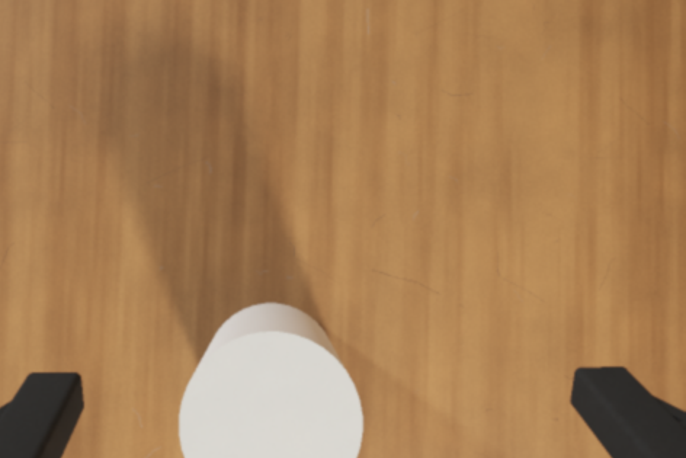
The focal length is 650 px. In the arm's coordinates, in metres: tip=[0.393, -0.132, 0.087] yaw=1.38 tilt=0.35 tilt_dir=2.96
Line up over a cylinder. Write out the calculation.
Cylinder: pixel (271, 415)
Going straight down, the gripper lands at: (296, 303)
Gap right in the picture ≈ -0.010 m
Gap up in the picture ≈ -0.022 m
Picture right, in the arm's axes = (cos(yaw), sin(yaw)) = (cos(1.38), sin(1.38)) = (0.190, 0.982)
Picture up, in the arm's axes = (-sin(yaw), cos(yaw)) = (-0.982, 0.190)
Move = gap right × picture right + gap up × picture up = -0.010 × (0.190, 0.982) + (-0.022) × (-0.982, 0.190) = (0.020, -0.014) m
Goal = tip + move = (0.393, -0.132) + (0.020, -0.014) = (0.413, -0.146) m
Distance to move = √(0.020² + (-0.014)²) = 0.024 m
Lined up before the move (within 0.02 m)? 0.024 ≥ 0.02, so no
